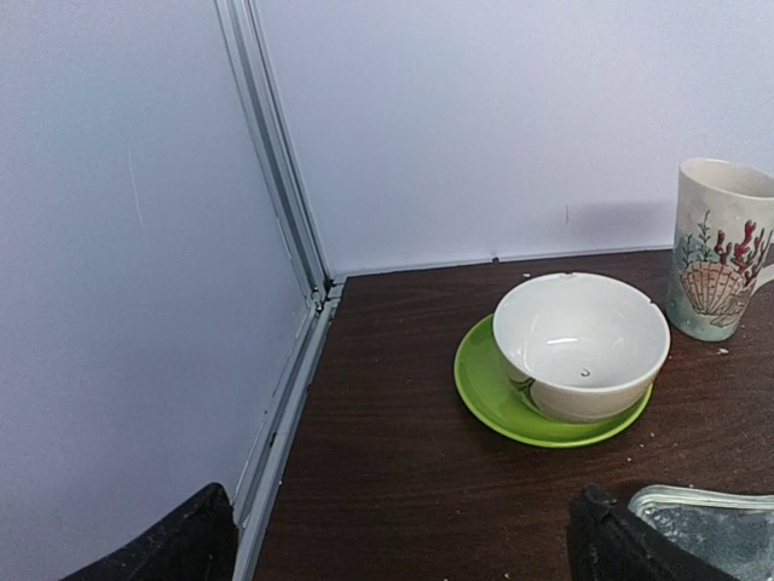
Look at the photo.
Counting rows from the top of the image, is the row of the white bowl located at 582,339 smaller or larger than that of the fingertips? smaller
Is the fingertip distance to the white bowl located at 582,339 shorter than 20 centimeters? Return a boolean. false
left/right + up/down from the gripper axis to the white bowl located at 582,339 13.8 centimeters to the right; 5.7 centimeters down
